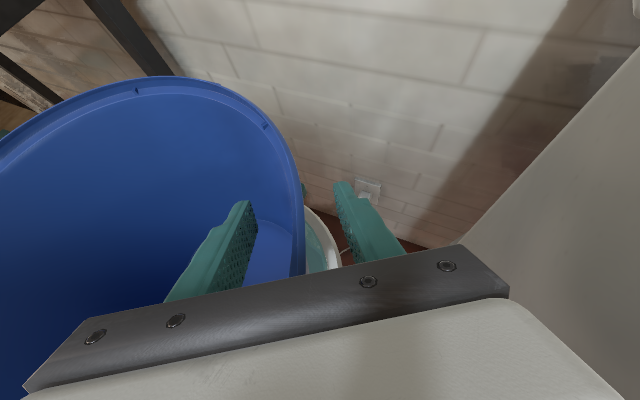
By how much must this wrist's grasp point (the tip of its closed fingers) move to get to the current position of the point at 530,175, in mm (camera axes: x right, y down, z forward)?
(187, -24, 24)

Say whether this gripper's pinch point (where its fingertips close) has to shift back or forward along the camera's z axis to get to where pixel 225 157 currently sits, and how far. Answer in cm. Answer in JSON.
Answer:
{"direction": "forward", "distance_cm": 11.6}

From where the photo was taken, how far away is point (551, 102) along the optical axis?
0.310 metres

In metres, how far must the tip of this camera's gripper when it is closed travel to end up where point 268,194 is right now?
0.161

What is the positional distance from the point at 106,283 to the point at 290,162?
0.289 m

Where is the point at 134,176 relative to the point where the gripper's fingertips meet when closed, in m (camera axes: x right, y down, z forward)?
(-0.195, -0.032, 0.114)

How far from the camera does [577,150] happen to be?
0.155 meters

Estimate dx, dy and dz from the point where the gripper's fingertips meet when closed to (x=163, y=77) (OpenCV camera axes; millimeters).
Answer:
(-115, -109, 37)

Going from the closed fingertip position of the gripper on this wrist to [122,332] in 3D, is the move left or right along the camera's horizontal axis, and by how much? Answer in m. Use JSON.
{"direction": "left", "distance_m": 0.032}

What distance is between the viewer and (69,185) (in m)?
0.258

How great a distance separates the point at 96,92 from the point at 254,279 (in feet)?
0.963

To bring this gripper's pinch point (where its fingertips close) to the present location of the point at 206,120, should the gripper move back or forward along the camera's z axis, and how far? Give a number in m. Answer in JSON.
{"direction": "forward", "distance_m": 0.068}

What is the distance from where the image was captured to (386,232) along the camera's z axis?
10.8cm

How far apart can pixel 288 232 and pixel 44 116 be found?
11.87 inches

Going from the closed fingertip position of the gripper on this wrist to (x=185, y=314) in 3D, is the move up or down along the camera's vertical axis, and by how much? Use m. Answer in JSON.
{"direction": "down", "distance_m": 0.025}

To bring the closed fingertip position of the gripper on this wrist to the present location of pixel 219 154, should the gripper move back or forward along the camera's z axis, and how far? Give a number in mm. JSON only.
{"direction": "forward", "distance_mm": 114}

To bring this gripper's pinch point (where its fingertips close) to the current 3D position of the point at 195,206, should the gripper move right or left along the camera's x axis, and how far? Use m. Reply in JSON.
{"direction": "left", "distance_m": 0.164}

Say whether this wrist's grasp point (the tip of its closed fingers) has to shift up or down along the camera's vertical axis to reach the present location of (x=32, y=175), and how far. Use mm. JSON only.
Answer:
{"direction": "up", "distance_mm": 27}

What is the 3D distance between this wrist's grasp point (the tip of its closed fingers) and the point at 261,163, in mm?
103

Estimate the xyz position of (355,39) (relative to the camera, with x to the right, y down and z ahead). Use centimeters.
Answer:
(4.6, -20.7, 33.6)
